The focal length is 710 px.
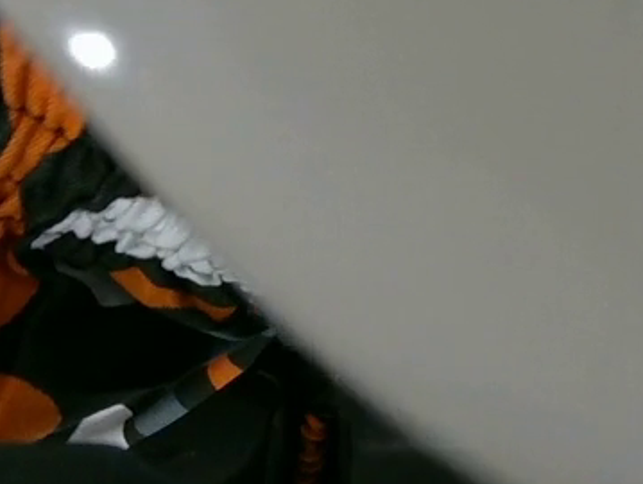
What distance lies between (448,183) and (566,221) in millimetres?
25

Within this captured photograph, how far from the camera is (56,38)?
0.12 metres

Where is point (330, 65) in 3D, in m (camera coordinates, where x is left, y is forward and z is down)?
(-0.002, 0.124, -0.031)

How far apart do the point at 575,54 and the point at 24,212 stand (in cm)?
9.5

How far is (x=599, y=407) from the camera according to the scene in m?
0.15

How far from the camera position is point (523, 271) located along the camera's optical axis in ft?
0.46

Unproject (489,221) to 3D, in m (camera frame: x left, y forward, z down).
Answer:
(-0.033, 0.135, -0.004)

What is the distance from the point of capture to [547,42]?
4.63 inches

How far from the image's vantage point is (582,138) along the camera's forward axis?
126 millimetres

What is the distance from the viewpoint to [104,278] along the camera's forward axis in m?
0.12

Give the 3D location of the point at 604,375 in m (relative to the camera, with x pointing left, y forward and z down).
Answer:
(-0.062, 0.150, 0.029)

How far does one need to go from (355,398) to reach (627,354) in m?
0.08

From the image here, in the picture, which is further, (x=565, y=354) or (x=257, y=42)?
(x=565, y=354)

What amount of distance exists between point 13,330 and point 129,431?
0.03m

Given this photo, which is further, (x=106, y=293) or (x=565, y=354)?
(x=565, y=354)

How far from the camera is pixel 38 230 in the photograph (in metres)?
0.12

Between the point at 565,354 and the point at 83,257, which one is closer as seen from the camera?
the point at 83,257

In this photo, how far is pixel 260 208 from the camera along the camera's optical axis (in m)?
0.13

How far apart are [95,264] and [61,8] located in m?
0.04

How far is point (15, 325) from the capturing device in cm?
11.8

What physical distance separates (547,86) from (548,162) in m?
0.01
